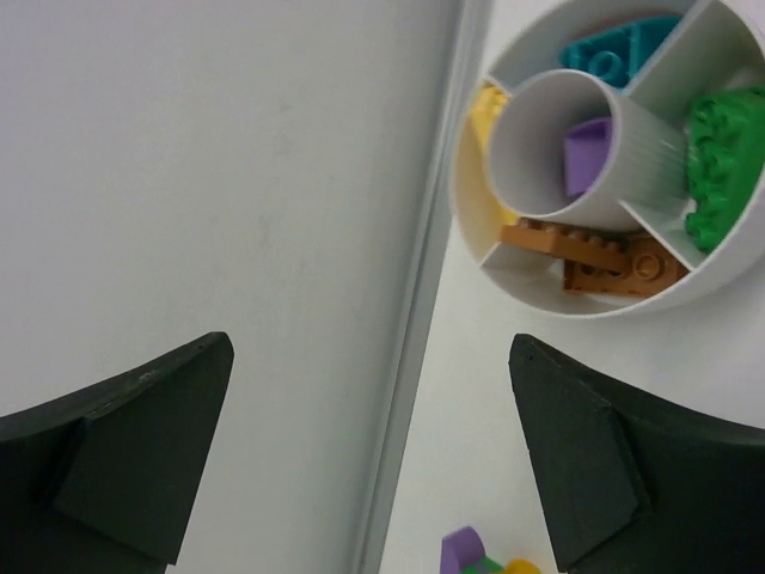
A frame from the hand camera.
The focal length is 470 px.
**Were this image turned on its side clockwise, would the green brick at (723, 162) be shown above or below the yellow brick at (483, 114)?**
Below.

**Knock the green brick at (723, 162) into the yellow brick at (483, 114): which way does the yellow brick at (483, 114) go on camera, left or right?**
Left.

**Going by the picture, should the round white dish at (598, 313) be shifted right or left to make it more off-centre?**
Right.

**From which side should air be blown at the round white dish at (598, 313) to move it away from the photo's middle, right or left?**
Left.

